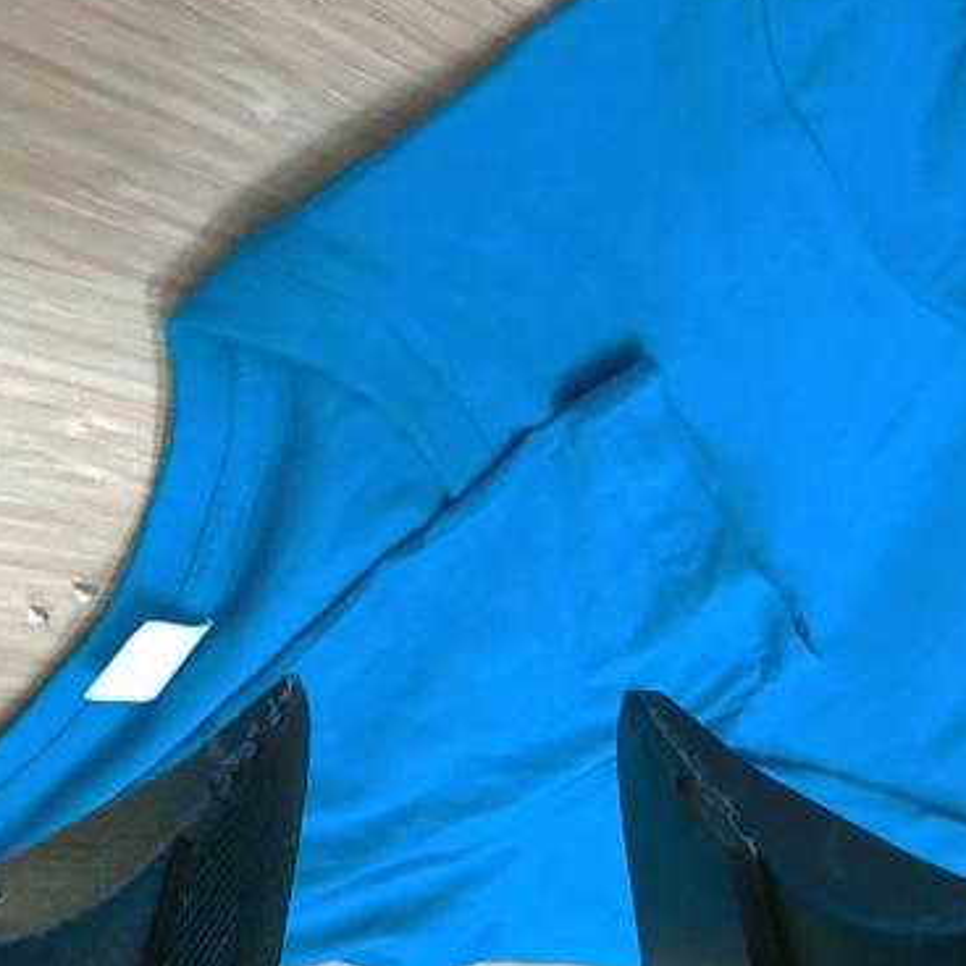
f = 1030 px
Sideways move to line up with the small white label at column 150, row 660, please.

The side offset from the fingertips to the small white label at column 150, row 660 works out to 7.6 cm left.

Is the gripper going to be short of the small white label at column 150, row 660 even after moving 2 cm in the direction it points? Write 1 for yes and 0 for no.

1

